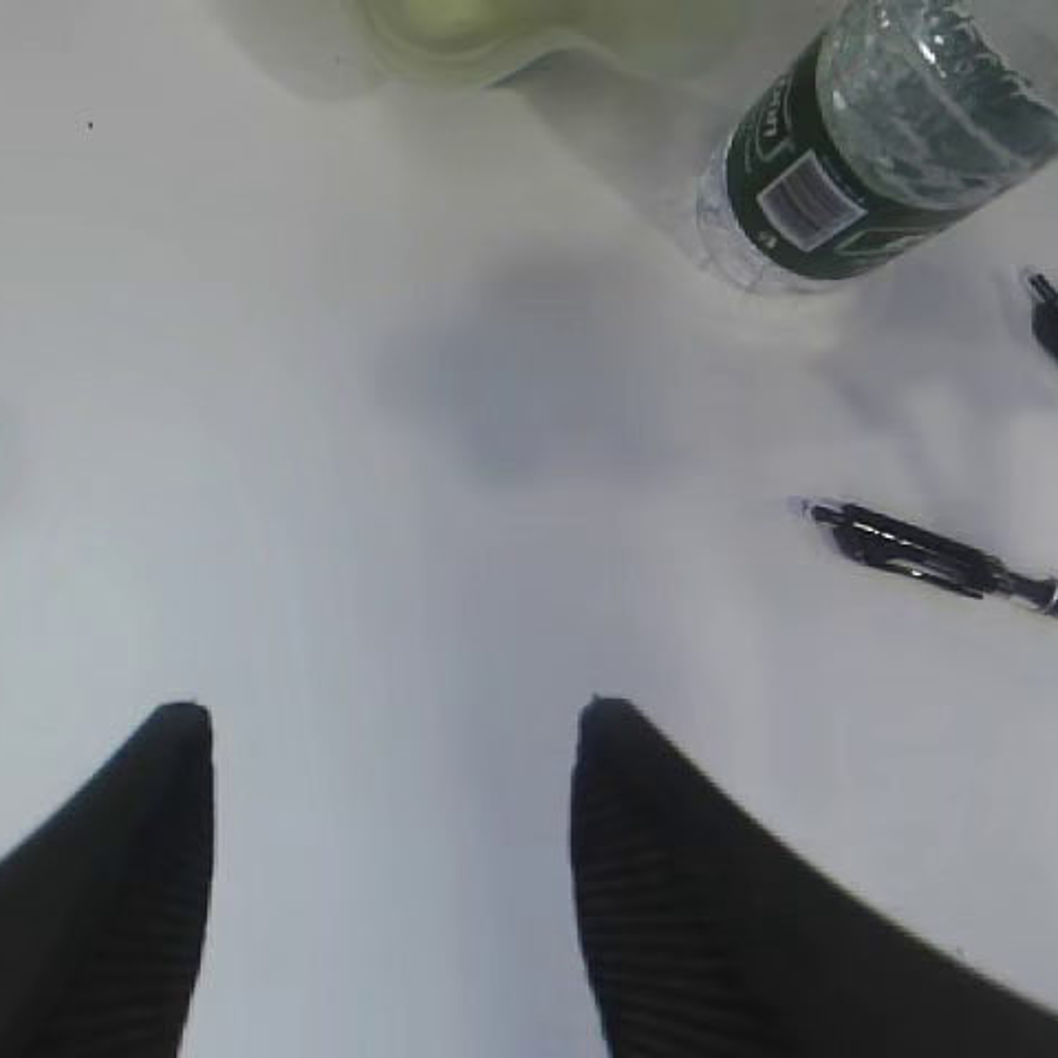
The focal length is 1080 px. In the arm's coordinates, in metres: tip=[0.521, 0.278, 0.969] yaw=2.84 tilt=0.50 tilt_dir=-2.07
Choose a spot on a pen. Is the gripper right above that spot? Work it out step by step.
Pen: at (937, 563)
Where the gripper would land: (311, 683)
Gap right in the image ≈ 0.188 m
Gap up in the image ≈ 0.038 m
Image right, in the arm's axes = (cos(yaw), sin(yaw)) = (cos(2.84), sin(2.84)) = (-0.955, 0.297)
Image up, in the arm's axes = (-sin(yaw), cos(yaw)) = (-0.297, -0.955)
Move = gap right × image right + gap up × image up = 0.188 × (-0.955, 0.297) + 0.038 × (-0.297, -0.955) = (-0.191, 0.020) m
New position = tip + move = (0.521, 0.278) + (-0.191, 0.020) = (0.330, 0.298) m
Length of the move = √((-0.191)² + 0.020²) = 0.192 m
Lined up (within 0.02 m)? 0.192 ≥ 0.02, so no
